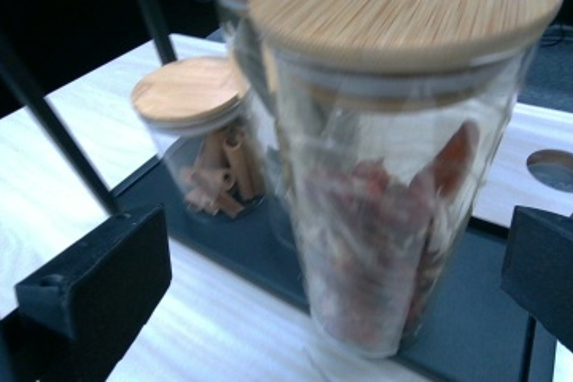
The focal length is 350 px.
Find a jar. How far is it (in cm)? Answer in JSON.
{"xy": [185, 96], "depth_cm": 18.6}
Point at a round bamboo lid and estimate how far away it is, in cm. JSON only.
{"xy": [374, 35], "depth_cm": 6.2}
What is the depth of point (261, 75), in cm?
14.1
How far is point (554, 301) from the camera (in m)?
0.073
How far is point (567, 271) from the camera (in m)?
0.070
